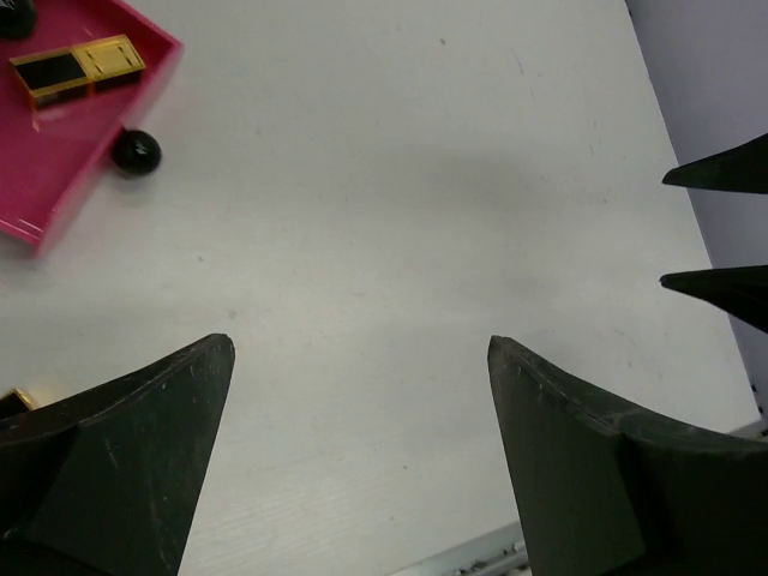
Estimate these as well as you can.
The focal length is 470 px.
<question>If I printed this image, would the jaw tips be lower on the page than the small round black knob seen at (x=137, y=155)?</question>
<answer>yes</answer>
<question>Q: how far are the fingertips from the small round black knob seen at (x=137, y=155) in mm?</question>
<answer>232mm</answer>
